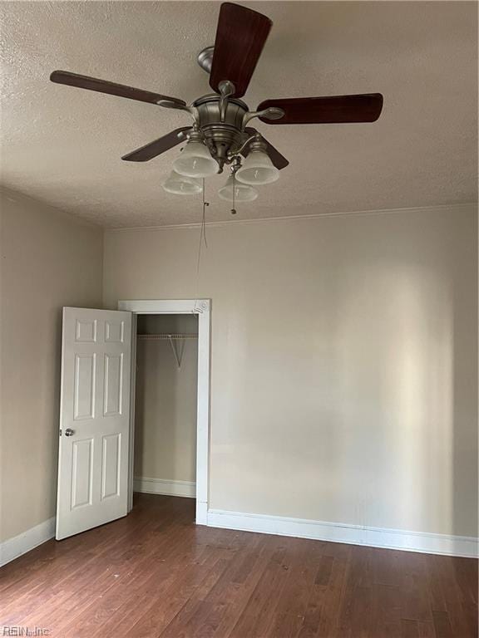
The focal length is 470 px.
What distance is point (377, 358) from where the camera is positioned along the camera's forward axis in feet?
12.4

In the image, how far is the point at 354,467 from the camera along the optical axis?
3.79 m

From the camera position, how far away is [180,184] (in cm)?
186

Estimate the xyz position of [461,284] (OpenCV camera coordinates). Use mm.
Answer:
(1729, -269, 3633)

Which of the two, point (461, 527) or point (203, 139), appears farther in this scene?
point (461, 527)

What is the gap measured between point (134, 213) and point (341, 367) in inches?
86.0

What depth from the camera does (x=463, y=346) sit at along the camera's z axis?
11.8ft

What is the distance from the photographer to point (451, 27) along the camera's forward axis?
1.60m

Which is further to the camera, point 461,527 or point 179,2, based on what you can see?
point 461,527

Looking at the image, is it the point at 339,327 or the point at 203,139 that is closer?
the point at 203,139

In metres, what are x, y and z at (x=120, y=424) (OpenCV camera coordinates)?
(-1.10, 0.97, 4.28)

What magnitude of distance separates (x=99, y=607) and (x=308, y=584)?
1342mm

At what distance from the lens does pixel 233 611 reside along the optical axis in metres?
2.78

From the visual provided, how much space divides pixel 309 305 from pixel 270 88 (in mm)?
2201

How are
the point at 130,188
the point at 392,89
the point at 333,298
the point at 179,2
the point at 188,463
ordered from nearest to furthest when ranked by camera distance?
the point at 179,2
the point at 392,89
the point at 130,188
the point at 333,298
the point at 188,463

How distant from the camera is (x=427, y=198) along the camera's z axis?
11.5 feet

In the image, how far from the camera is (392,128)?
92.4 inches

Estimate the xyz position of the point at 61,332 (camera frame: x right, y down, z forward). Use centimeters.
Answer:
(-148, 11, 388)

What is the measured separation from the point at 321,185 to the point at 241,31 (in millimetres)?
2053

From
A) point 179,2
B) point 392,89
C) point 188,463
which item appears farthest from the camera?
point 188,463

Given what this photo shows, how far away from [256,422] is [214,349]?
75 centimetres

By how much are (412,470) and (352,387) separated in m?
0.78

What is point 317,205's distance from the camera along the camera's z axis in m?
3.71
